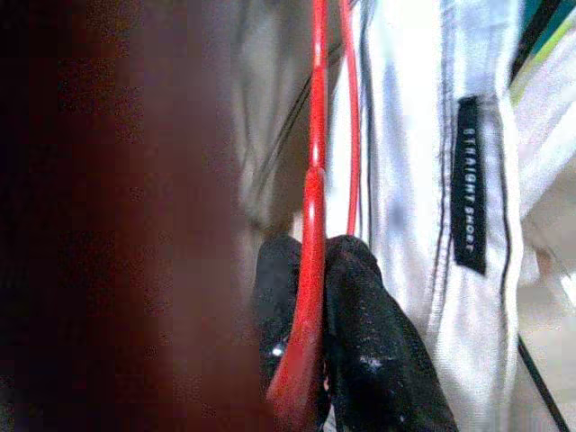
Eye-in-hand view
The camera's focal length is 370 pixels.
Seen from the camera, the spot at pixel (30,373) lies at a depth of 11.4 cm.
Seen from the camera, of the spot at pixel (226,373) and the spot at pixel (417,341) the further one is the spot at pixel (226,373).
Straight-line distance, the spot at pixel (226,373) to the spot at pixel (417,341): 6.0 cm.
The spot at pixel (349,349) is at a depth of 6.0 cm.
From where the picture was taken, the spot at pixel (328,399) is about 6.3 cm away.
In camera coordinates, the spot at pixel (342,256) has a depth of 7.6 cm.
